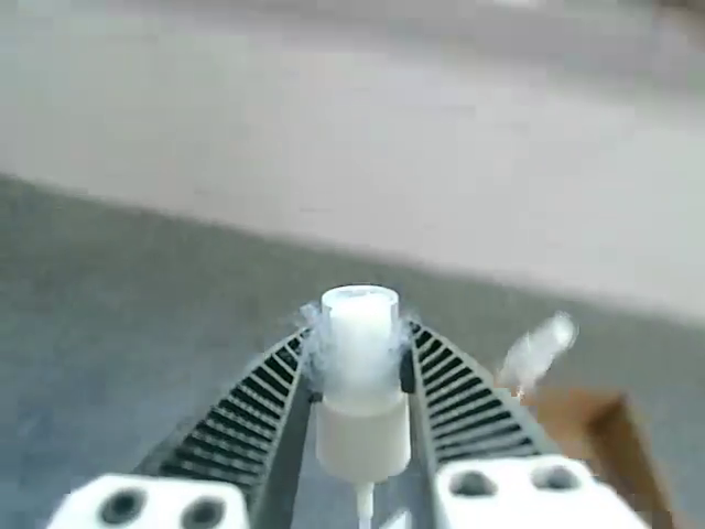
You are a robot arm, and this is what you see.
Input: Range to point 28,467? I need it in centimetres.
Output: Roughly 34.2 cm from the viewpoint.
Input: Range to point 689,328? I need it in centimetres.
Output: Roughly 49.9 cm from the viewpoint.
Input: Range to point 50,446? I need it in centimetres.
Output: Roughly 35.5 cm from the viewpoint.
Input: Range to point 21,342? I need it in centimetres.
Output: Roughly 41.6 cm from the viewpoint.
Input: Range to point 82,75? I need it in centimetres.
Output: Roughly 47.1 cm from the viewpoint.
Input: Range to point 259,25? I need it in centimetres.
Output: Roughly 41.8 cm from the viewpoint.
